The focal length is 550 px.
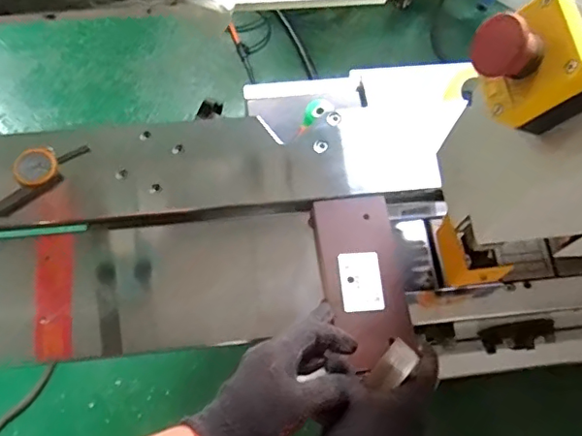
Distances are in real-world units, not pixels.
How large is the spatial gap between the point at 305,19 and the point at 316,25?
4.4 centimetres

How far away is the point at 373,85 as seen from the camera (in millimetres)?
1074

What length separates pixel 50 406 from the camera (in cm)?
137.0

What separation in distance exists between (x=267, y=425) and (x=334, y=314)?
15.3cm

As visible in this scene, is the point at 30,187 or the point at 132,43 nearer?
the point at 30,187

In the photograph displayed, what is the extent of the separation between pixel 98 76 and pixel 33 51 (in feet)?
0.680

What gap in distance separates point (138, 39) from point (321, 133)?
4.495 ft

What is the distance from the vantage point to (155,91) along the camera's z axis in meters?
1.773

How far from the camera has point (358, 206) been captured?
1.952 feet

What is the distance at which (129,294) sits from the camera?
8.281ft

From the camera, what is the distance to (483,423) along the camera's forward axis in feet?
4.515

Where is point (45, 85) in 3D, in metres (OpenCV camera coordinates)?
(-0.786, -0.423, 1.741)

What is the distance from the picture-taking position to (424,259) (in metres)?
0.593

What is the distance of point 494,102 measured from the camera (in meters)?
0.376

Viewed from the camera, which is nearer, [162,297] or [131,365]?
[131,365]

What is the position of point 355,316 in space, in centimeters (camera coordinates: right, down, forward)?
(6.4, 9.9, 54.7)

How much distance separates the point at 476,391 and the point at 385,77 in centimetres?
83.3

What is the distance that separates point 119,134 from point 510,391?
3.887 feet

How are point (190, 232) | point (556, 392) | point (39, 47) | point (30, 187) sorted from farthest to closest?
1. point (190, 232)
2. point (39, 47)
3. point (556, 392)
4. point (30, 187)

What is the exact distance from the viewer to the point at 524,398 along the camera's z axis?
53.13 inches

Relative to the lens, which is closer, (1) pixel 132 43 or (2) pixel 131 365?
(2) pixel 131 365

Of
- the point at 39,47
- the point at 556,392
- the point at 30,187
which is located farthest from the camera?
the point at 39,47

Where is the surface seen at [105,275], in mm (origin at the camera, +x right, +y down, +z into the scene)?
(-859, 267, 2509)
